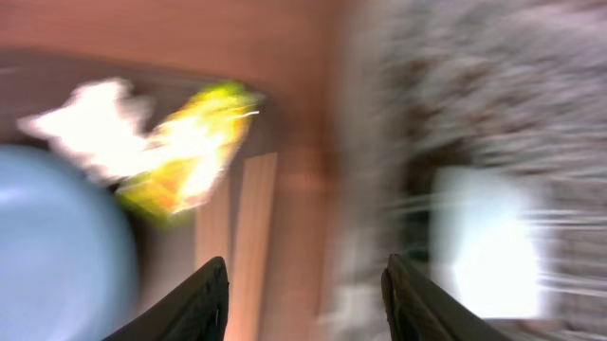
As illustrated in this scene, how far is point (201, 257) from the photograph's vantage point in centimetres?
26.6

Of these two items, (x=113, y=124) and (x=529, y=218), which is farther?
(x=529, y=218)

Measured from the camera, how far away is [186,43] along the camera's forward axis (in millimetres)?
303

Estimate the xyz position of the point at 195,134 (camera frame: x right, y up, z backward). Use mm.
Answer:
(-93, 31, -272)

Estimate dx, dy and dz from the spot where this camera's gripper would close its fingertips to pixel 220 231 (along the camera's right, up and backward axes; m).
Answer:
(-0.071, -0.021, -0.178)

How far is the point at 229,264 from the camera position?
268 mm

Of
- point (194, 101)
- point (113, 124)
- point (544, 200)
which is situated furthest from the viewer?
point (544, 200)

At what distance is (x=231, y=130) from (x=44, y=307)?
0.670ft

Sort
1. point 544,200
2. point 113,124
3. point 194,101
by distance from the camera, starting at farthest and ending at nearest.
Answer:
point 544,200 > point 194,101 > point 113,124

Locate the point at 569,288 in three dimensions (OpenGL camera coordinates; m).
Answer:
(0.261, -0.116, -0.296)

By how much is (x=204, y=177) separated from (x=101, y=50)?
16.0 centimetres

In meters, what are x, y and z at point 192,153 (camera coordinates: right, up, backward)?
(-0.095, 0.013, -0.269)

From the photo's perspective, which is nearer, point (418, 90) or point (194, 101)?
point (194, 101)

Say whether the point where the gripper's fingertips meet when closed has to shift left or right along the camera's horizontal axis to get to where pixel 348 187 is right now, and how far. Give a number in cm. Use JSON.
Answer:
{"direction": "right", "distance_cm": 4.7}

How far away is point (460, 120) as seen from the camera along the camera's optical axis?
317 mm

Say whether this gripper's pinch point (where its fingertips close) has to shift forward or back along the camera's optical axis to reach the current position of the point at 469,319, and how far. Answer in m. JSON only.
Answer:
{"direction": "back", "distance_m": 0.034}

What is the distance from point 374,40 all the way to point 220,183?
22.6 cm

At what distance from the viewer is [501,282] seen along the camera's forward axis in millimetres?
192

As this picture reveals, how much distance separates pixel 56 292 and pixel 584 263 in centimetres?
48.3

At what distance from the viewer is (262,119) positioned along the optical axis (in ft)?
0.969

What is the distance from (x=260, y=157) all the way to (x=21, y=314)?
0.223 metres

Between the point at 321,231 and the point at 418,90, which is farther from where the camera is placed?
the point at 418,90

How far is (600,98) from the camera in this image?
33.5 centimetres

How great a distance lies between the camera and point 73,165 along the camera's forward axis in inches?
10.24

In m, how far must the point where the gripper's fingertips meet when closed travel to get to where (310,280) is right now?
0.196

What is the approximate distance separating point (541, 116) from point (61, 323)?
19.32 inches

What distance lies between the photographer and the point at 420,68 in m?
0.320
